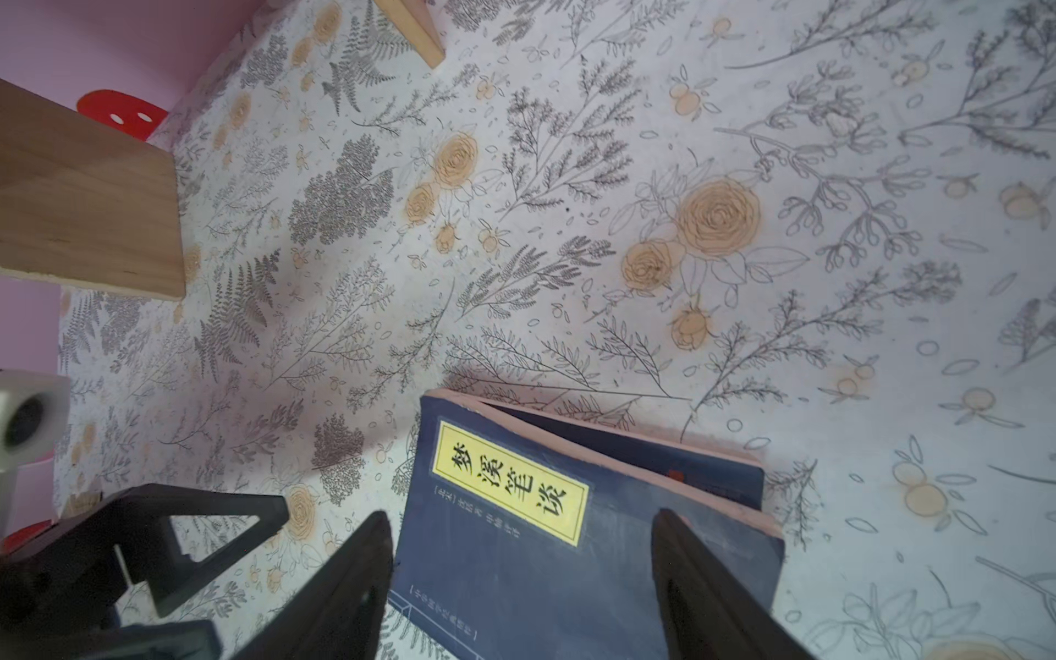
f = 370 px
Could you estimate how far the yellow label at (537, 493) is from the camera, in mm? About 188 millimetres
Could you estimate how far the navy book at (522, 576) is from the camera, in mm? About 190 millimetres
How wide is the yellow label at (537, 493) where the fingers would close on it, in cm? About 2.9 centimetres
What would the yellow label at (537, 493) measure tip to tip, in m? About 0.089 metres
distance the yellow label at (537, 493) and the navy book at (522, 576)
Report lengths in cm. About 4.1 centimetres
